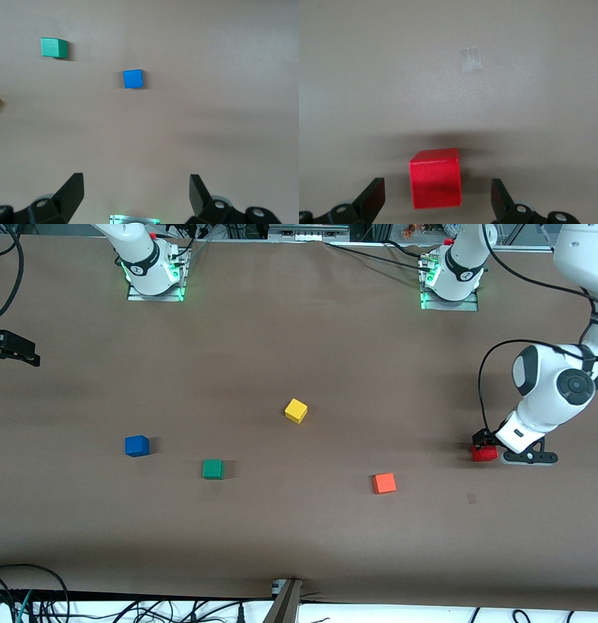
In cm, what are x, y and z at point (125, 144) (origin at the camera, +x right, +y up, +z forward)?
(-8.5, -10.5, 61.0)

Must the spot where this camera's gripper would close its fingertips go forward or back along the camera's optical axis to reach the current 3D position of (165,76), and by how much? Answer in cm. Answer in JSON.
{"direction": "forward", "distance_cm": 38.7}

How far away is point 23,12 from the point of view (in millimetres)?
514

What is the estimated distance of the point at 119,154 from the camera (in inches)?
24.47

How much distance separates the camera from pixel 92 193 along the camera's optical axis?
2.176ft

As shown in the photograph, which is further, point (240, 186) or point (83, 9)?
point (240, 186)

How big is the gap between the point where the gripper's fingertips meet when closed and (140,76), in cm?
37.3

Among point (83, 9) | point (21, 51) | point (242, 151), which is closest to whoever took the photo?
point (83, 9)

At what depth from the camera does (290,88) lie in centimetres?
55.0

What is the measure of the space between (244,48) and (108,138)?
50.4 centimetres

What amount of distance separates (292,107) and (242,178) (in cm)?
28.8

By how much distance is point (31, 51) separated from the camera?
1.773 ft

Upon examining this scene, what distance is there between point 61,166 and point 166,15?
0.605 m

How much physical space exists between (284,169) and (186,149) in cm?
35.0

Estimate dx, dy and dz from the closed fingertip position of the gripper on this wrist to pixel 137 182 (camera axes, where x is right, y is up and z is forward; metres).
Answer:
(-0.035, -0.190, 0.483)

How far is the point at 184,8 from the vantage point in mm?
502

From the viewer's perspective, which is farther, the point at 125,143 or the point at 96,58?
the point at 125,143

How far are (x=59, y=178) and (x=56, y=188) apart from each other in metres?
0.048

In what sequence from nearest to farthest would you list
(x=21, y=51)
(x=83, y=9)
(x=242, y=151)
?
(x=83, y=9)
(x=21, y=51)
(x=242, y=151)

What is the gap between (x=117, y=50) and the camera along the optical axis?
1.754 feet

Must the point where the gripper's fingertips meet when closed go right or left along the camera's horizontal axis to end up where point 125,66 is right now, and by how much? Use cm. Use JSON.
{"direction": "left", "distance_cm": 6.7}

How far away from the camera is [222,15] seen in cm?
50.4

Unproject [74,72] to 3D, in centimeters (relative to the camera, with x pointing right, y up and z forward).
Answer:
(-23.4, 12.5, 55.3)

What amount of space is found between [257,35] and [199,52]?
173mm

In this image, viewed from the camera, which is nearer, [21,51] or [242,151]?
[21,51]

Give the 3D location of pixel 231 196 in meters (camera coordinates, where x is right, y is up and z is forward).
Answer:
(0.294, -0.304, 0.653)

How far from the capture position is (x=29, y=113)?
23.23 inches
